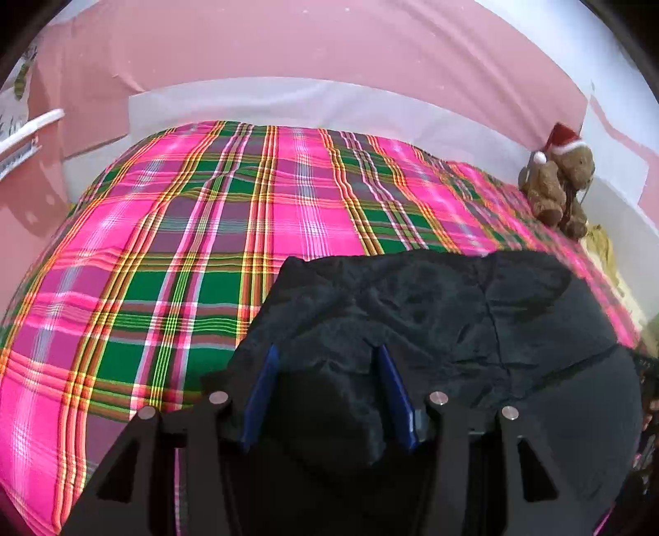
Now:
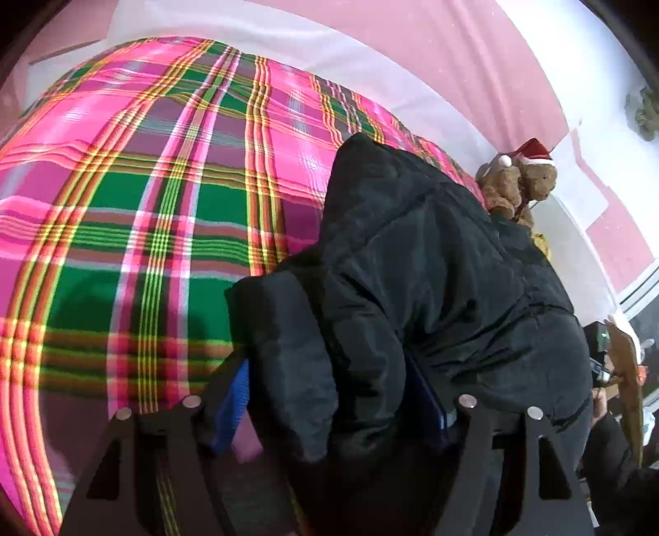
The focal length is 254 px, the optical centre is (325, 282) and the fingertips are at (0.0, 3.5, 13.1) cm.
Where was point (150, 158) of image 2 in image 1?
[168, 255]
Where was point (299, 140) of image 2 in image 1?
[302, 208]
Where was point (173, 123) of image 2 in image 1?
[186, 219]
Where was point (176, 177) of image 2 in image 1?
[186, 270]
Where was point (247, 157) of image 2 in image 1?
[248, 239]
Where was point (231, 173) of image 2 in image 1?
[231, 259]
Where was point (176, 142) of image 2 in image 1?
[188, 237]
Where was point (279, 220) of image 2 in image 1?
[269, 294]
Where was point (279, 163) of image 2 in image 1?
[277, 238]
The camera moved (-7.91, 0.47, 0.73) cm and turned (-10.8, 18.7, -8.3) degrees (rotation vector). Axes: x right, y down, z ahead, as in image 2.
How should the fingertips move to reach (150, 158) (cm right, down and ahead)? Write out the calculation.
In image 1: (168, 255)
Lens distortion: significant, but it mostly cancels in the depth
Corrected for the turn = (168, 255) rotated by (10.8, -18.7, 8.3) degrees = (15, 146)
Parallax in x = 15 - 150 = -135 px
Pixels from centre = 15 - 325 = -310 px
Depth = (focal length · move right - pixels from centre · move ahead) / parallax = (254 · (-7.91) - (-310) · 0.73) / (-135) = (-2009.14 - (-226.3)) / (-135) = -1782.84 / (-135) = 13.2 cm
Right of the camera ≈ -12.4 cm
Down from the camera ≈ -8.9 cm
From the fingertips = (right, down, depth) - fingertips = (-12.4, -8.9, 13.2) - (0.0, 3.5, 13.1) = (-12.4, -12.4, 0.1) cm
Between the fingers? no
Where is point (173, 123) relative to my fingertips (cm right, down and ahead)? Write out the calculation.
In image 1: (186, 219)
Lens distortion: too large to triangulate
Estimated depth ≈ 17.0 cm
Right of the camera ≈ -14.2 cm
Down from the camera ≈ -14.9 cm
From the fingertips = (right, down, depth) - fingertips = (-14.2, -14.9, 17.0) - (0.0, 3.5, 13.1) = (-14.2, -18.4, 3.9) cm
Between the fingers? no
